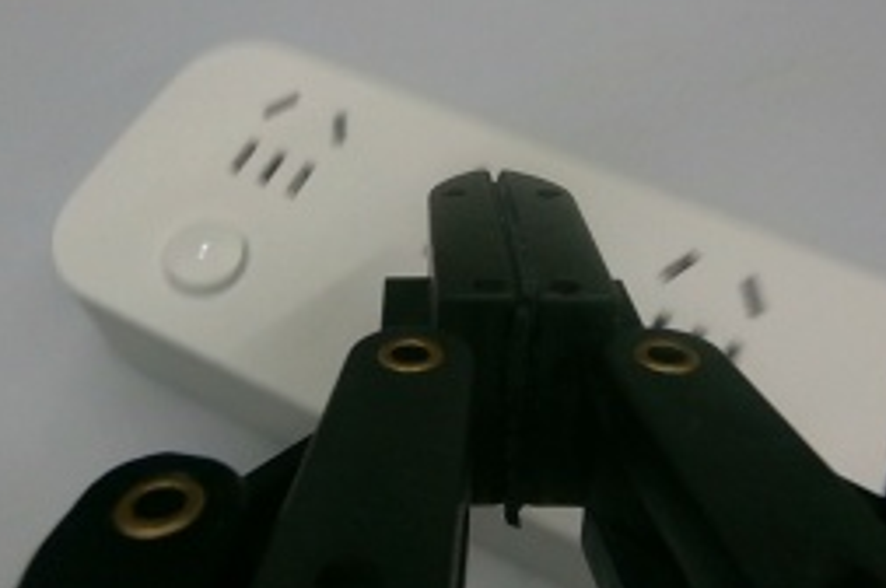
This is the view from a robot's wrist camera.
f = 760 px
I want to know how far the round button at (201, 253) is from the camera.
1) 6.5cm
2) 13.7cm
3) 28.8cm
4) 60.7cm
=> 2)
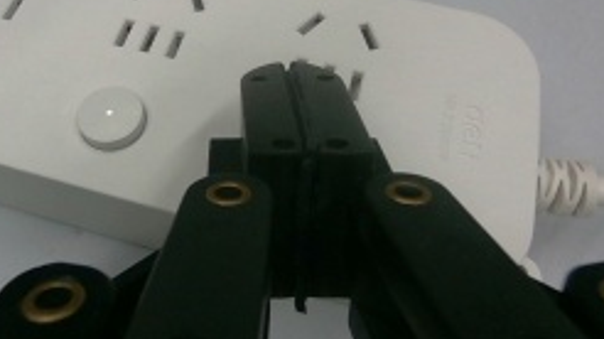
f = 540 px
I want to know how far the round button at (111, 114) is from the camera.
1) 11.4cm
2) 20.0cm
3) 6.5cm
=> 1)
